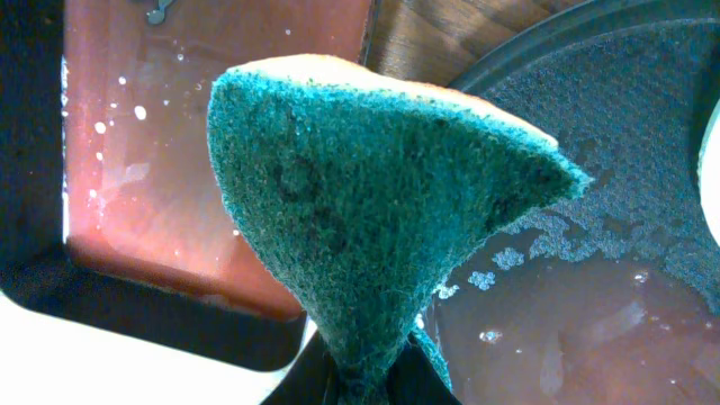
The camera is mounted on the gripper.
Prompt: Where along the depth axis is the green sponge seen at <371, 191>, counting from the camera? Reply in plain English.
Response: In camera coordinates, the green sponge seen at <371, 191> has a depth of 0.063 meters.

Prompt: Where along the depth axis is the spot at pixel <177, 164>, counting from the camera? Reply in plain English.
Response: In camera coordinates, the spot at pixel <177, 164> has a depth of 0.224 meters.

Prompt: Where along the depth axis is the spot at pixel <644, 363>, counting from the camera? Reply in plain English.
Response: In camera coordinates, the spot at pixel <644, 363> has a depth of 0.230 meters.

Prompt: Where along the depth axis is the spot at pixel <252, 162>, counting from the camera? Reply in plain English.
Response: In camera coordinates, the spot at pixel <252, 162> has a depth of 0.068 meters.

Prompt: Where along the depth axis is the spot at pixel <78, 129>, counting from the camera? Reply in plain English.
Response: In camera coordinates, the spot at pixel <78, 129> has a depth of 0.222 meters.

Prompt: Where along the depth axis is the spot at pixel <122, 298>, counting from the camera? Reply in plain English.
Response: In camera coordinates, the spot at pixel <122, 298> has a depth of 0.235 meters.

